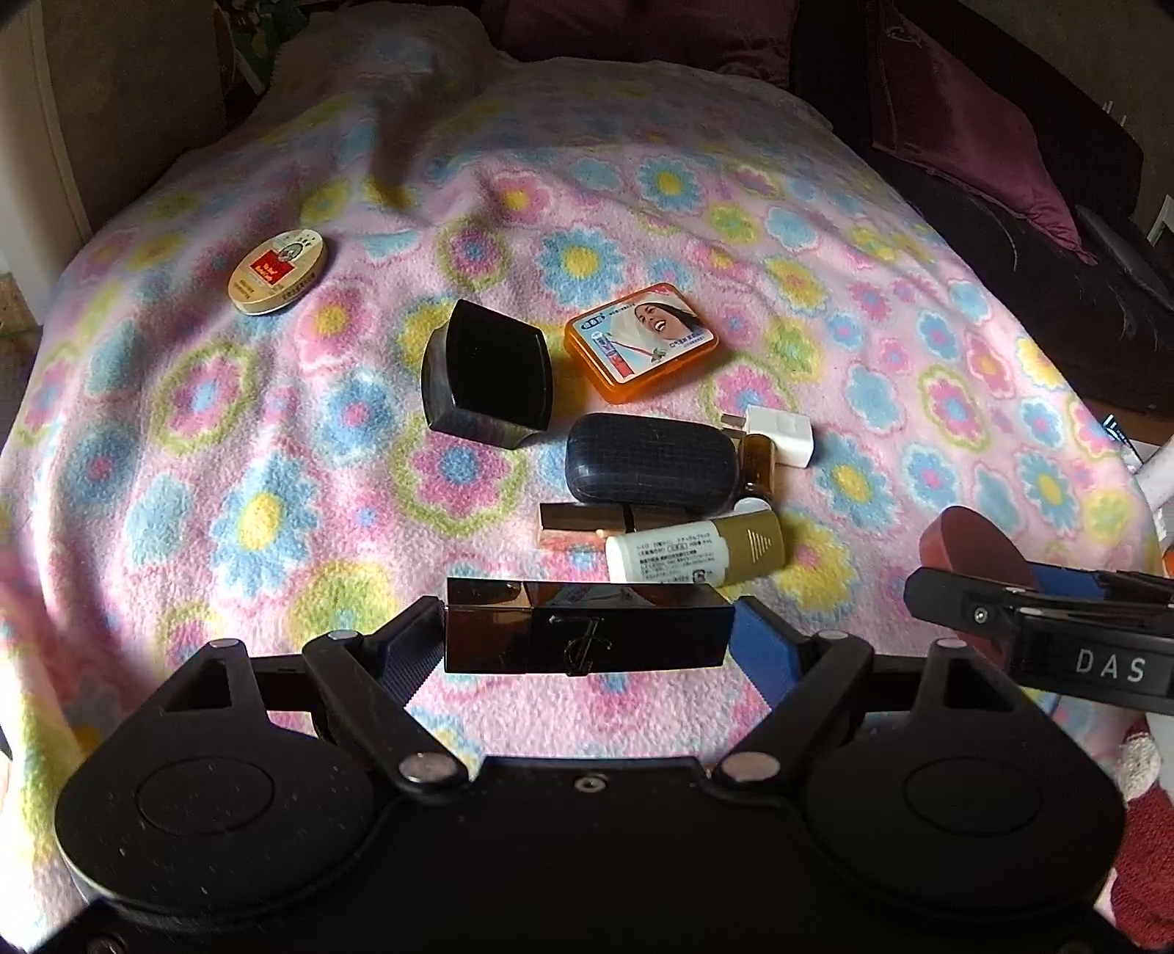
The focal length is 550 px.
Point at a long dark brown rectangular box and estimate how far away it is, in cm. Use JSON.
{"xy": [588, 624], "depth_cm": 12.8}
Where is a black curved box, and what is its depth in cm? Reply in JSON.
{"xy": [489, 375], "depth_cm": 25.5}
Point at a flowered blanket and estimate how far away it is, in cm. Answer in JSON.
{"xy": [221, 441], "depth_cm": 24.4}
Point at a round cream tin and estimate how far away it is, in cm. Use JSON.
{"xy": [279, 272], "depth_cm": 29.2}
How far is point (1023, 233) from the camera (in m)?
0.759
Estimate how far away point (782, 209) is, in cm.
43.5
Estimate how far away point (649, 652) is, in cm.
13.3
